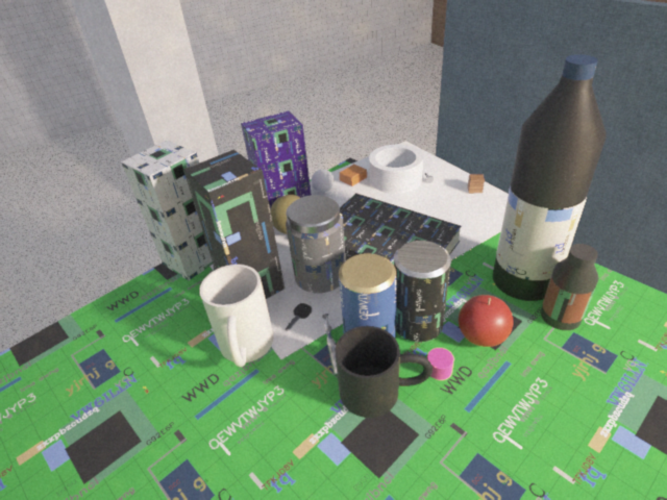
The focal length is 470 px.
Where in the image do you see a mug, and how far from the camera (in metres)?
(238, 315), 0.547 metres

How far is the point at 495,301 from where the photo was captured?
575 millimetres

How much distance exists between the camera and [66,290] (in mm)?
2084

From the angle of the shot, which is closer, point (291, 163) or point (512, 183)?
point (512, 183)

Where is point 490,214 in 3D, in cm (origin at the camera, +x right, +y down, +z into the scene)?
(26.8, -6.1, 80.4)

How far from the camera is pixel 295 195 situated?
0.81m

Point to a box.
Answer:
(169, 206)

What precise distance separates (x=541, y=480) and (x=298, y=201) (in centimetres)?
43.0

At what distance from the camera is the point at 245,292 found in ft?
2.02

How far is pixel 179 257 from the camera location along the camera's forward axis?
2.287ft

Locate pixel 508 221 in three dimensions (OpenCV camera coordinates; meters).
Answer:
(0.225, -0.037, 0.606)

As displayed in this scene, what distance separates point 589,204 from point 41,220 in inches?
102.55

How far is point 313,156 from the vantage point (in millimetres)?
2848

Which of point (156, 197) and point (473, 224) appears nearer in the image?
point (156, 197)

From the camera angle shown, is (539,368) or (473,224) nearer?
(539,368)

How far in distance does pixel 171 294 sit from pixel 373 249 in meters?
0.31

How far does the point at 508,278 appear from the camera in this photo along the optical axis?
644 millimetres

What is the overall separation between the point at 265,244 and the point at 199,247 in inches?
5.63

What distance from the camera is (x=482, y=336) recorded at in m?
0.56
